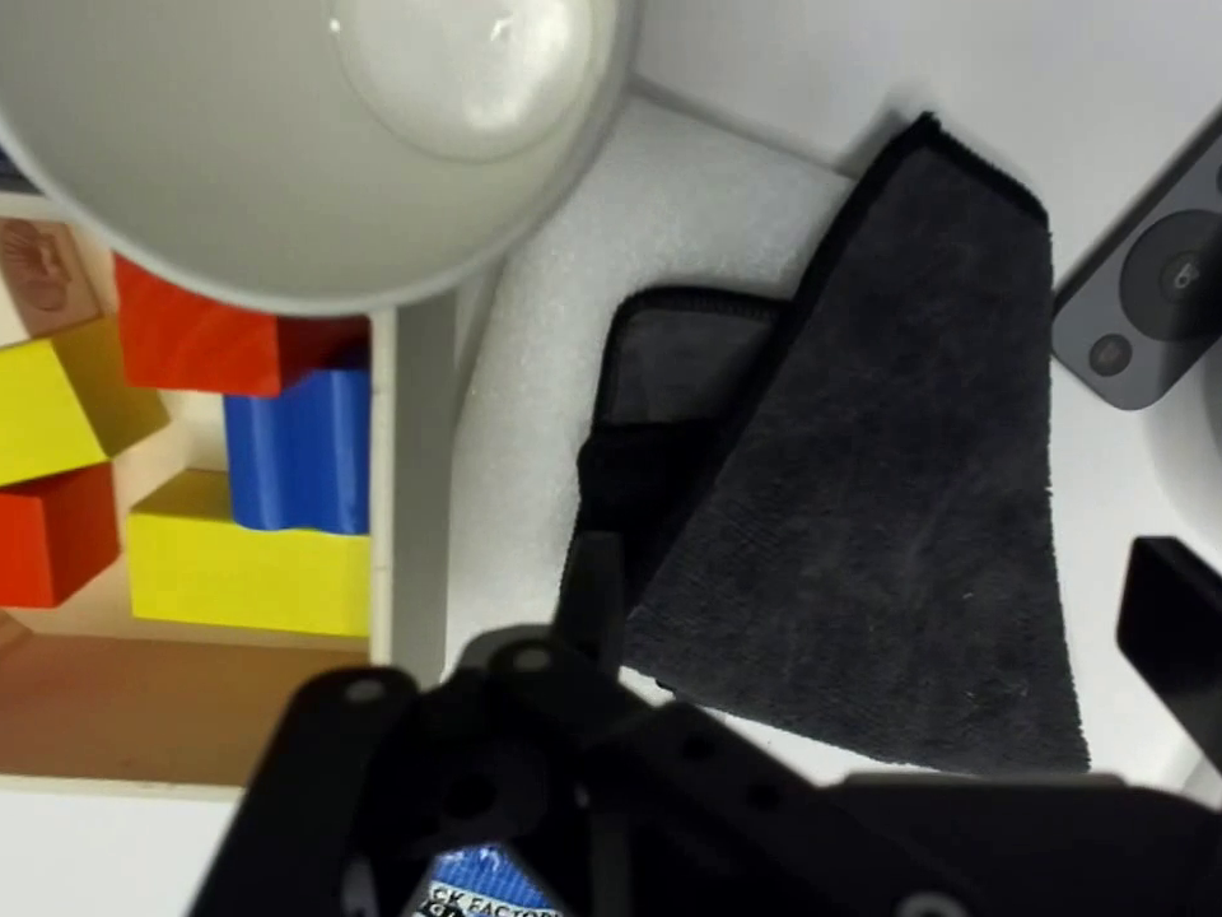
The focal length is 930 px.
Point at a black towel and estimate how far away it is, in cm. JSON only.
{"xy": [814, 462], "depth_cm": 27.1}
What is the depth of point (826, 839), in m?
0.077
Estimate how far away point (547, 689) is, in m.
0.109
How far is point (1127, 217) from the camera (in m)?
0.281
